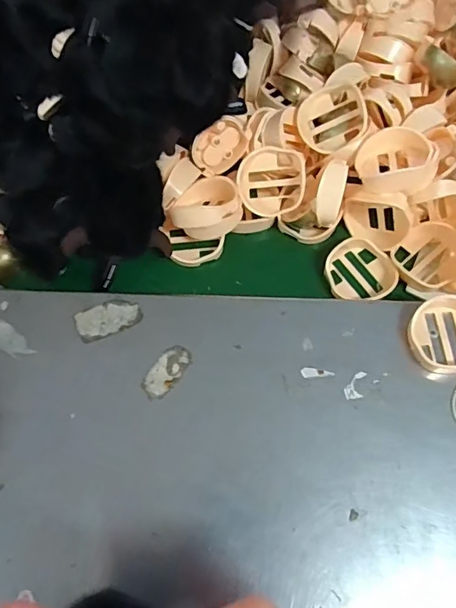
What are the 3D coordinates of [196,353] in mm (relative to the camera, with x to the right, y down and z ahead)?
(-23, 37, 357)

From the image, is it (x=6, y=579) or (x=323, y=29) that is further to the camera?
(x=323, y=29)

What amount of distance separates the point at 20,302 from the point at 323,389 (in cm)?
23.9

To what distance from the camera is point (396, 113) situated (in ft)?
1.33

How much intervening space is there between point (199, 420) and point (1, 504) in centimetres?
14.1

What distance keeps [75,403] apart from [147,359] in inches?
2.31

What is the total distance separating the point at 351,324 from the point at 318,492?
0.12 meters

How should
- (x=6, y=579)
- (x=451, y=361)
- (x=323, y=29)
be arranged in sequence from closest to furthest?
(x=6, y=579) < (x=451, y=361) < (x=323, y=29)

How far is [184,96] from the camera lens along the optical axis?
0.32 metres

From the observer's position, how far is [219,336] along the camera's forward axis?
0.36m

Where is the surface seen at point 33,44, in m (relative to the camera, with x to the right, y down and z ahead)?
(-0.135, -0.180, 0.334)

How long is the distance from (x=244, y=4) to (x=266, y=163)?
13.3 centimetres

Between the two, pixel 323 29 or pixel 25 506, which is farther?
pixel 323 29

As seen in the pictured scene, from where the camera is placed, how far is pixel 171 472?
0.33m

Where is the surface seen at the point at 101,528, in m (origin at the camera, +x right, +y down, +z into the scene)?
(-0.083, 0.146, 0.314)

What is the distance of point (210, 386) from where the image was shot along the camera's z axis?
1.146 feet

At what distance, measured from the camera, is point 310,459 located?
330mm

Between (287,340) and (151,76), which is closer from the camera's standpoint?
(151,76)

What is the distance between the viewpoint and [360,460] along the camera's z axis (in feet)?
1.09

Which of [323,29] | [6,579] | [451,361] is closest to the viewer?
[6,579]

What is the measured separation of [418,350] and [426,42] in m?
0.27

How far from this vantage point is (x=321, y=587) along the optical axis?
0.997 ft

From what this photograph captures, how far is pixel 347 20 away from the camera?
43.6cm
